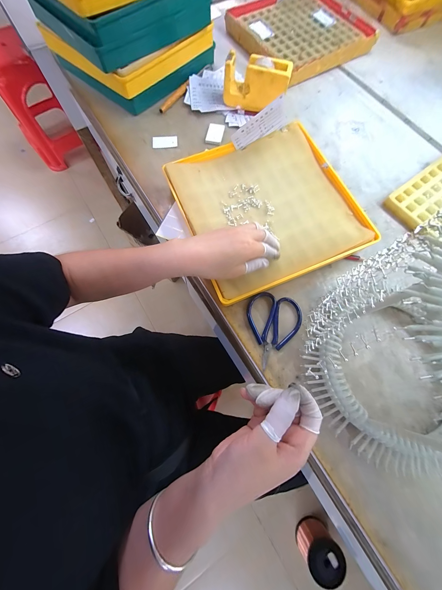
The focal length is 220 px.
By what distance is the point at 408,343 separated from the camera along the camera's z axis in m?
0.337

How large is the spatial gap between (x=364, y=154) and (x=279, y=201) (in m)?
0.253

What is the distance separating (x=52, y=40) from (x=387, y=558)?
0.999m

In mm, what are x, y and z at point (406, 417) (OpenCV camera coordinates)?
(257, 169, 304)

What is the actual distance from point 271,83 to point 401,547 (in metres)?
0.752

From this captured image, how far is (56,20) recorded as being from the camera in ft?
1.294

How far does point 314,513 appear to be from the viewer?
86.0 cm

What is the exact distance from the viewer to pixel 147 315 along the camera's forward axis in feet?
3.772

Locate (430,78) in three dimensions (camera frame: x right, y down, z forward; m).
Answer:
(0.505, -0.523, 0.534)

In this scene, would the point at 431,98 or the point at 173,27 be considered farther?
the point at 431,98

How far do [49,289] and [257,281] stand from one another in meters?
0.293

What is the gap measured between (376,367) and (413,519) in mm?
178

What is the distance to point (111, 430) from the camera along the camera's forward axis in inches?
12.34

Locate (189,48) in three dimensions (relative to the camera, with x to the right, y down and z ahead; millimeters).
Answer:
(-68, -524, 461)

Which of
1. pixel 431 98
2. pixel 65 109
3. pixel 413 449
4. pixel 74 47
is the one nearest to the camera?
pixel 413 449

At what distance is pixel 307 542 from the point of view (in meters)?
0.786

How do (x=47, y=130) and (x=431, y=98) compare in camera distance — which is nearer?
(x=431, y=98)

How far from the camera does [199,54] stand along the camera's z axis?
0.489 m

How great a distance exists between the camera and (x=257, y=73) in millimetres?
425

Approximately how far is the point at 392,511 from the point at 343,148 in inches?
24.06

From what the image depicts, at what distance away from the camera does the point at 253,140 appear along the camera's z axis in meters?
0.402

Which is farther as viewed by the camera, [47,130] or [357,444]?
[47,130]

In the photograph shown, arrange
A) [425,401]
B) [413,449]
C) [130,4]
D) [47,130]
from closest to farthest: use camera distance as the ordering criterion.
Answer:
[413,449], [425,401], [130,4], [47,130]
